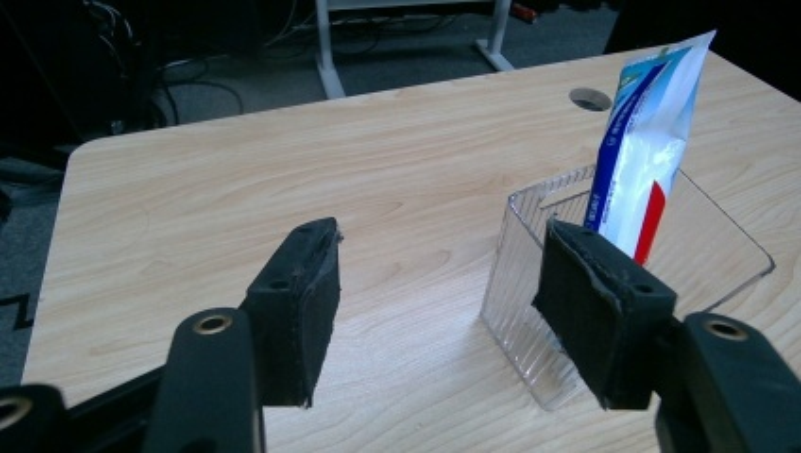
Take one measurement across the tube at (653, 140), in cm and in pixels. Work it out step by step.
Physical size ≈ 4.3 cm
Opposite edges: (607, 127), (685, 149)
Apparent size = sqrt((685 - 607)^2 + (149 - 127)^2) = 81 px
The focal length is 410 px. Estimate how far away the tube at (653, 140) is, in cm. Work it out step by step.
Distance from the camera = focal length * physical size / apparent size = 410 * 4.3 / 81 = 21.8 cm
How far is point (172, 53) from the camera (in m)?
1.665
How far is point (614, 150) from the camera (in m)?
0.216
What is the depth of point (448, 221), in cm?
35.1
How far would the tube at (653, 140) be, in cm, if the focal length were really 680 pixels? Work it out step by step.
Distance from the camera = focal length * physical size / apparent size = 680 * 4.3 / 81 = 36.1 cm
